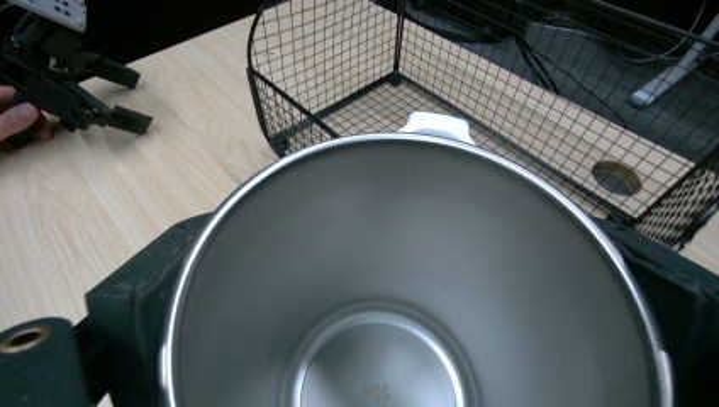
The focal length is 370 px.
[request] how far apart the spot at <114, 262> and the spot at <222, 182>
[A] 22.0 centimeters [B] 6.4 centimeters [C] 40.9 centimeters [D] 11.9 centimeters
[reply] [D] 11.9 centimeters
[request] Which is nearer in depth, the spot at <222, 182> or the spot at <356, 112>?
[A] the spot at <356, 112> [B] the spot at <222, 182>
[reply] [B] the spot at <222, 182>
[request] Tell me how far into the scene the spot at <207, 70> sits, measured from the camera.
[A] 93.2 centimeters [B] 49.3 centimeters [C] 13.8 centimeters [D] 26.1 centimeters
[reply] [B] 49.3 centimeters
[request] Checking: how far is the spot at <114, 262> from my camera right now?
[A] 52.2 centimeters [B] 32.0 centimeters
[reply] [B] 32.0 centimeters
